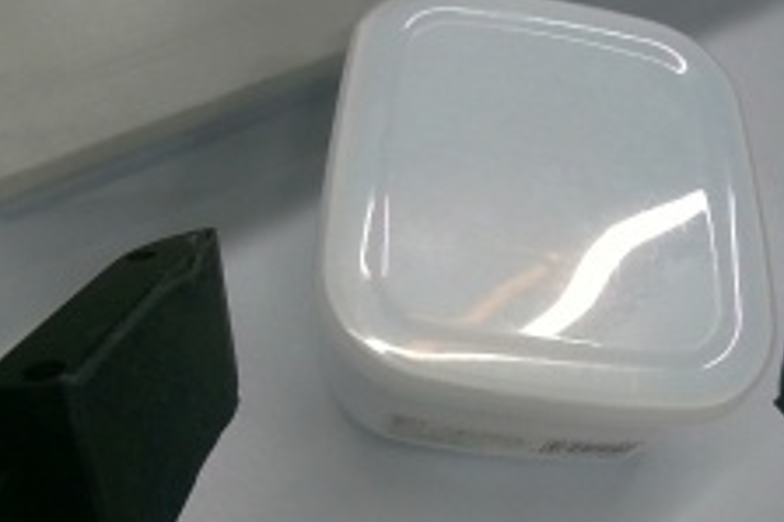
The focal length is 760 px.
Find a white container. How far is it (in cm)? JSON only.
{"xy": [544, 222], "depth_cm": 18.7}
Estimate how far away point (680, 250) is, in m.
0.190
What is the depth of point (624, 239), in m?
0.188
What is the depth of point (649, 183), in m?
0.198
